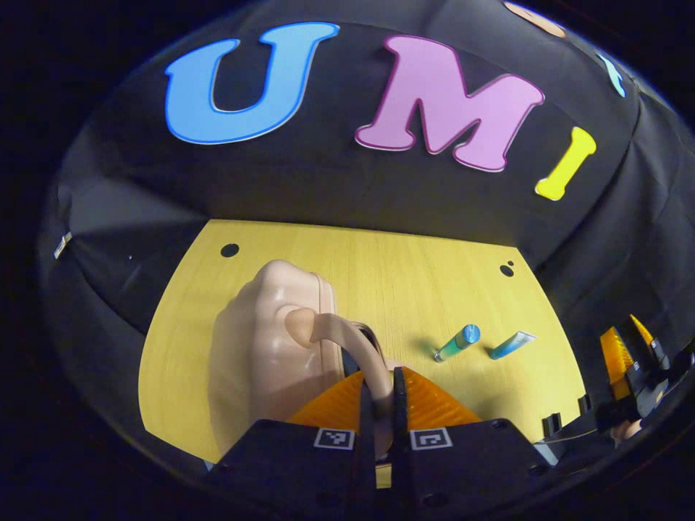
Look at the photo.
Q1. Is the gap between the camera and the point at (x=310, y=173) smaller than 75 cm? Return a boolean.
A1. True

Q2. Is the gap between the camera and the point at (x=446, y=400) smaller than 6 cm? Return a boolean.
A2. False

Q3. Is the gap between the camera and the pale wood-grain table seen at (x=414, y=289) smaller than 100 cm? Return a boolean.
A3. True

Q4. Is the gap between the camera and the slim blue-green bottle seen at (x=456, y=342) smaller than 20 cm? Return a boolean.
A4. False

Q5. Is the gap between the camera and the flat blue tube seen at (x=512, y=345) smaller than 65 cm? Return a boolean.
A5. True

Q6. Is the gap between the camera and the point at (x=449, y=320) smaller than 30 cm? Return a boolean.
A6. False

